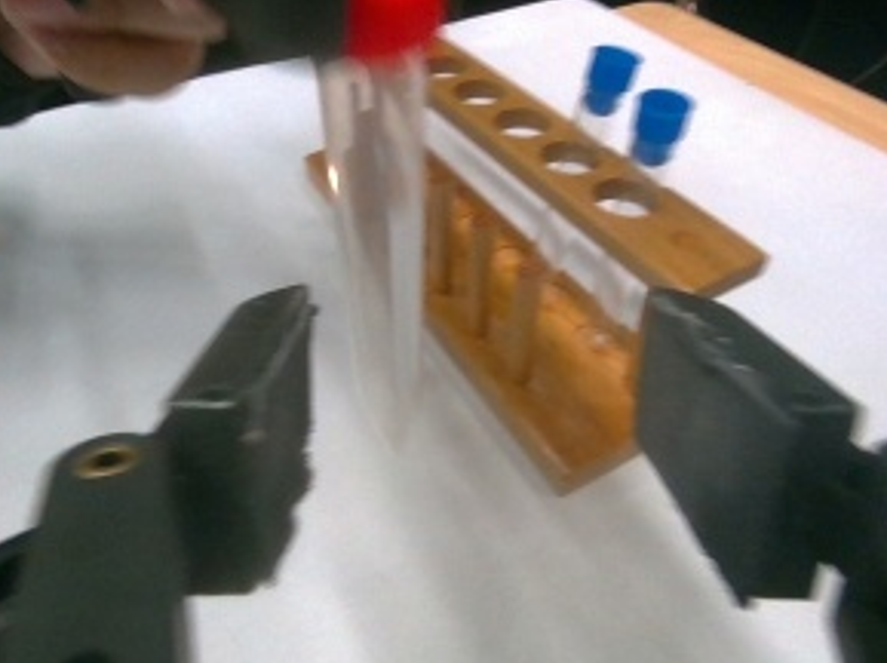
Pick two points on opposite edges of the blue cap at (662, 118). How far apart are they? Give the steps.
Real span: about 2.2 cm
Opposite edges: (658, 162), (666, 89)
Span in the image = sqrt((666 - 658)^2 + (162 - 89)^2) = 73 px
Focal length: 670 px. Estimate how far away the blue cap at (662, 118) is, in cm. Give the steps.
Distance = focal length * real span / span in the image = 670 * 2.2 / 73 = 20.2 cm
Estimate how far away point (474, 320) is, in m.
0.274
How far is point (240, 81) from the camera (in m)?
0.486
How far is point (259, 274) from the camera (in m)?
0.333
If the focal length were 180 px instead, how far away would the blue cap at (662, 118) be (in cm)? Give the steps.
Distance = focal length * real span / span in the image = 180 * 2.2 / 73 = 5.4 cm
